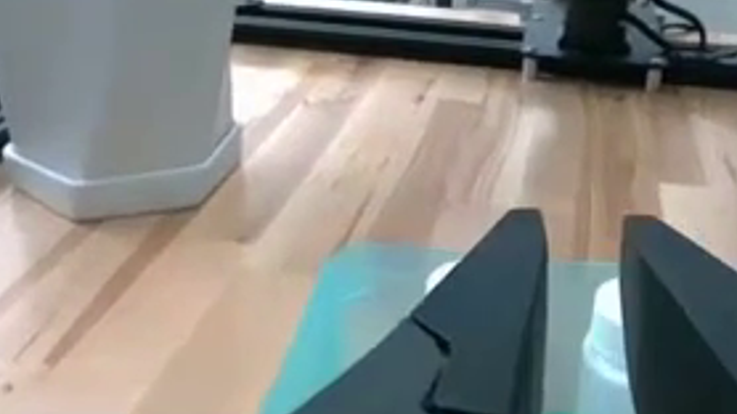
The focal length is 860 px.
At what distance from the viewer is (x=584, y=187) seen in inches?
21.58

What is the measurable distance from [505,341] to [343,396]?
0.58 inches

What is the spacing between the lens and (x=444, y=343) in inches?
2.85

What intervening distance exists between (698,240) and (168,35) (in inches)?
12.53

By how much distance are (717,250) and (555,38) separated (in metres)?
0.331

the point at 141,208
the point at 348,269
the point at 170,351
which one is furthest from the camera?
the point at 141,208

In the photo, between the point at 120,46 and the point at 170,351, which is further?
the point at 120,46

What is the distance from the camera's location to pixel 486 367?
0.068 metres

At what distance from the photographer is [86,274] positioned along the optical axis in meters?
0.469

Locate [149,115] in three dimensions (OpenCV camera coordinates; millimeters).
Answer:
(-117, -51, 493)

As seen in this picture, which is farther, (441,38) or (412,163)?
(441,38)

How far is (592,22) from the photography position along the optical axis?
2.340 feet

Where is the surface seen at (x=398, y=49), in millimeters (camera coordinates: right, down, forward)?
(29, -144, 781)

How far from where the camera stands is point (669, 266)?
0.280 feet

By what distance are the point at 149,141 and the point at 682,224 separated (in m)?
0.313

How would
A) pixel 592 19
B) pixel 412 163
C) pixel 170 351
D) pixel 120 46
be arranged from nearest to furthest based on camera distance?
pixel 170 351, pixel 120 46, pixel 412 163, pixel 592 19

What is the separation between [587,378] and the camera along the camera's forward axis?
31.4 centimetres

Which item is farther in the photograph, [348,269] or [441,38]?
[441,38]

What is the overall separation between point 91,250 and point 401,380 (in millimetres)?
447

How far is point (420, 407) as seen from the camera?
0.206 ft

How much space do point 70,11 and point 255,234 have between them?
151 millimetres

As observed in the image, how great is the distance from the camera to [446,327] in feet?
0.247

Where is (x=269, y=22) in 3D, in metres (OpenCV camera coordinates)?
(-0.091, -0.174, 0.818)
